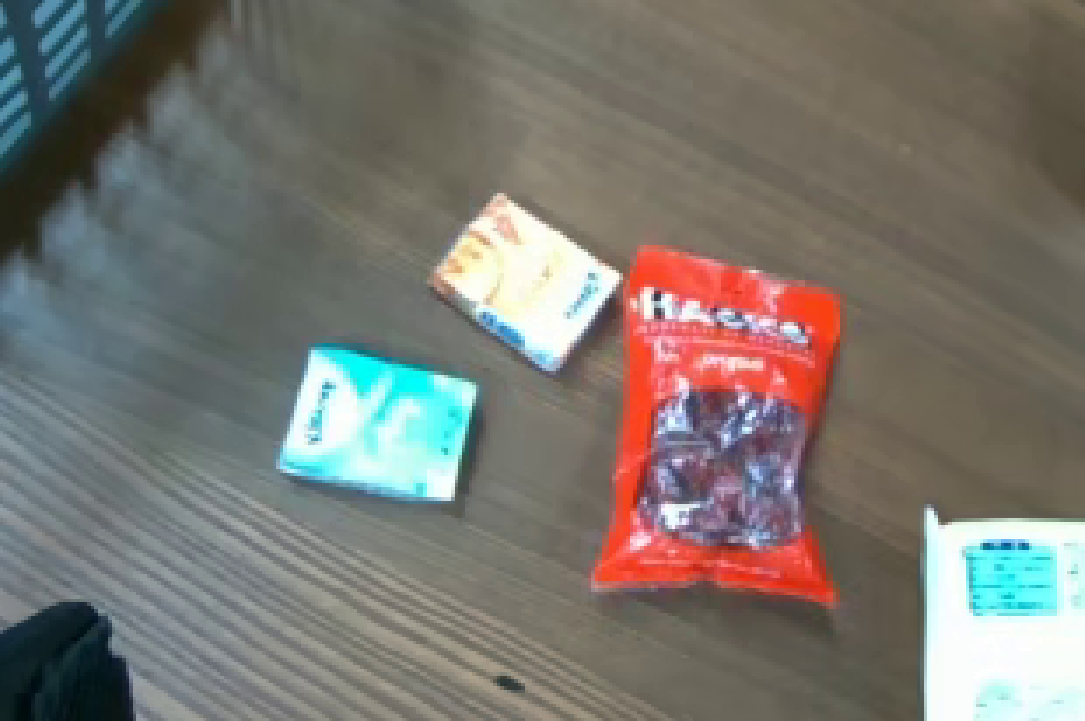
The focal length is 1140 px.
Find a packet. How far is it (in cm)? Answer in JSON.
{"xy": [736, 330], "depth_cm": 55.2}
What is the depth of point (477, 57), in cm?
58.3
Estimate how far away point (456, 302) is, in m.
0.524
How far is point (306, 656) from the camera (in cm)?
46.9
